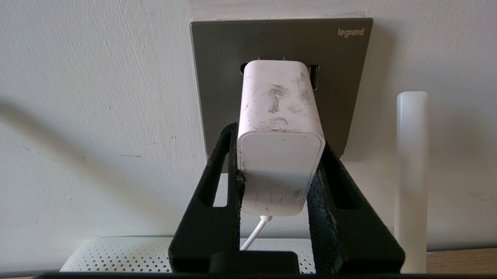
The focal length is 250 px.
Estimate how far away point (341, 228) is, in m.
0.072
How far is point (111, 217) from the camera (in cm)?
18.9
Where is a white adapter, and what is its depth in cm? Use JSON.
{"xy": [280, 143], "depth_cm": 9.0}
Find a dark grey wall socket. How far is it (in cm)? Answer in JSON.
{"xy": [323, 43], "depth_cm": 12.2}
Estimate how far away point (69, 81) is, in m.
0.136
